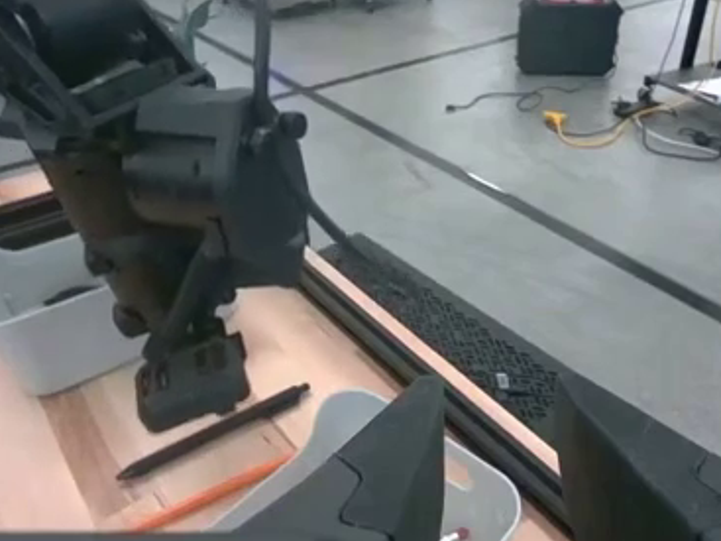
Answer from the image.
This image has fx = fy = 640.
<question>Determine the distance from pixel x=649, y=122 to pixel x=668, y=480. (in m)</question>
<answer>approx. 3.28 m</answer>
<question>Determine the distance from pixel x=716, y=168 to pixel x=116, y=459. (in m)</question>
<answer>approx. 2.74 m</answer>
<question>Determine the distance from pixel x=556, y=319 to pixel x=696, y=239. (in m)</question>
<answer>approx. 0.73 m</answer>
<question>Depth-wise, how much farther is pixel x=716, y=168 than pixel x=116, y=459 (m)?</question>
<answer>approx. 2.09 m</answer>
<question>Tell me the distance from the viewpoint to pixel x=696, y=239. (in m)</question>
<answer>approx. 2.14 m</answer>
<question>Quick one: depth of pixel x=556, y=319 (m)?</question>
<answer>approx. 1.84 m</answer>
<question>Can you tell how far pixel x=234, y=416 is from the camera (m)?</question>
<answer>approx. 0.48 m</answer>
